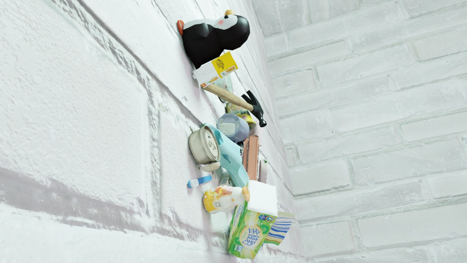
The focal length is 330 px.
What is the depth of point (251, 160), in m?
1.138
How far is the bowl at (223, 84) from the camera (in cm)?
120.7
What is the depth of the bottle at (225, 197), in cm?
79.8
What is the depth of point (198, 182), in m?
0.799
